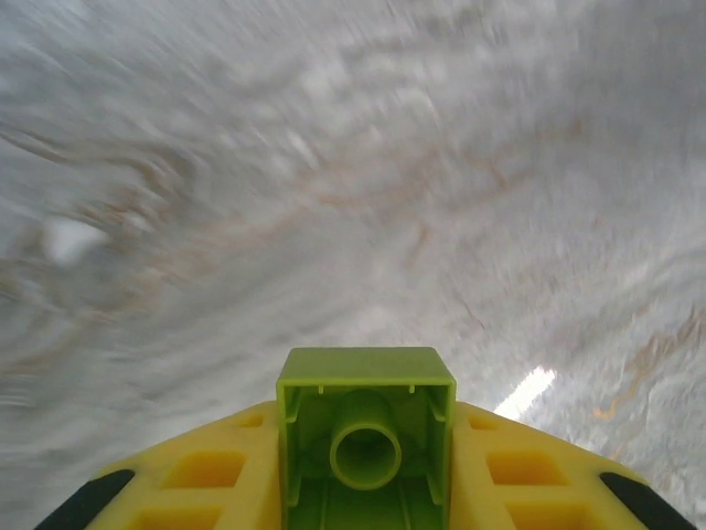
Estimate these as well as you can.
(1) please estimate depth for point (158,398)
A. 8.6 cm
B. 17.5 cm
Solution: B.
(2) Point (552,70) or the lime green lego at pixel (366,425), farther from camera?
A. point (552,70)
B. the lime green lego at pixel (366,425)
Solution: A.
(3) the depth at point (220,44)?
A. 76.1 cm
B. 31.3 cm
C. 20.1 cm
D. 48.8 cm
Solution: C.
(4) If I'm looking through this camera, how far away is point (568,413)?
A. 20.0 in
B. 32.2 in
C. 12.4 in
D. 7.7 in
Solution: D.
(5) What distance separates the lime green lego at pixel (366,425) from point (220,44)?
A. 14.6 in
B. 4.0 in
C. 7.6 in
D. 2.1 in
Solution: C.
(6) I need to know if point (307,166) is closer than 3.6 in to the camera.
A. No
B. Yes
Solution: A.
